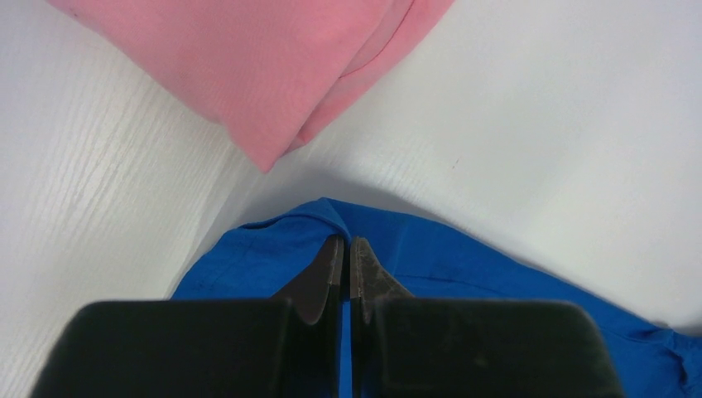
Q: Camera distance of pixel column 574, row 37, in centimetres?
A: 21.3 centimetres
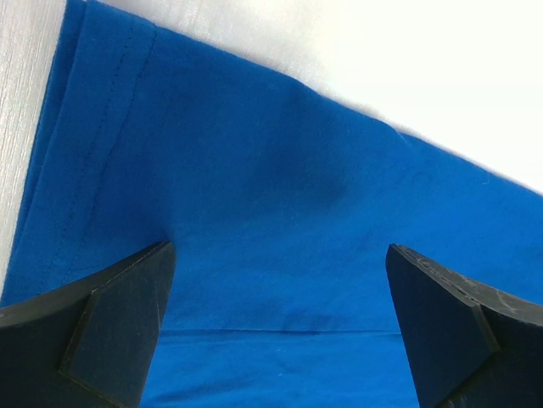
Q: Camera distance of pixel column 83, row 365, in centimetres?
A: 8.4 centimetres
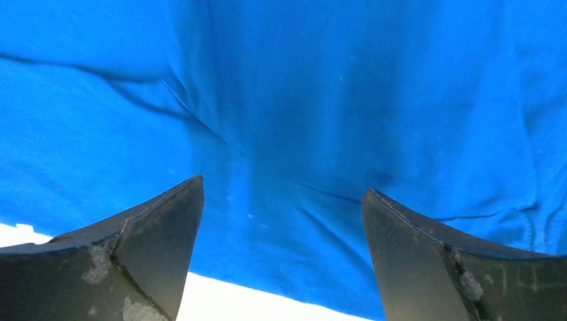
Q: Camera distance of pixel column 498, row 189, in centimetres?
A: 15.5 centimetres
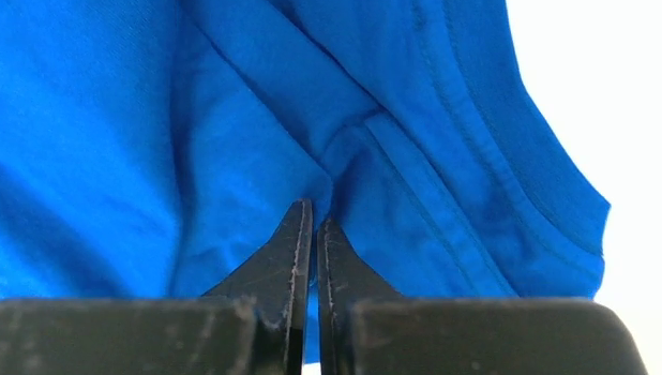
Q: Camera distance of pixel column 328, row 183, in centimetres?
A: 14.5 centimetres
